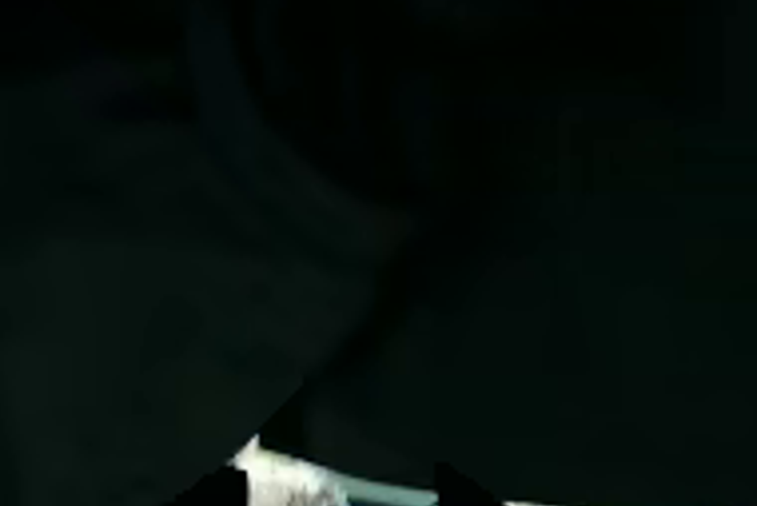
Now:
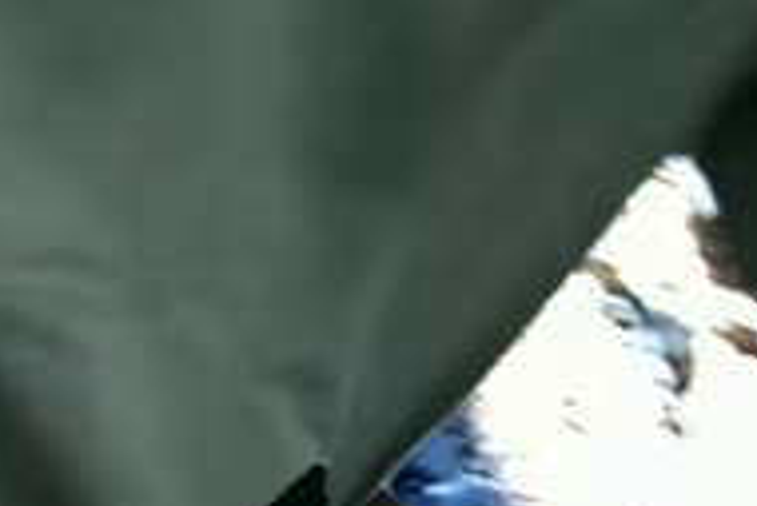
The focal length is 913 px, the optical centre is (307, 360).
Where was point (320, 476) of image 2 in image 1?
on the gripper
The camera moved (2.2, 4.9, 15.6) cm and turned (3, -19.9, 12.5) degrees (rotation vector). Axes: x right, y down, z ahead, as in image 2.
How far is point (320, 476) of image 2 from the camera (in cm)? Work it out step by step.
Same point in image 1: it moves with the camera, so can't triangulate
Depth ~ 15.8 cm
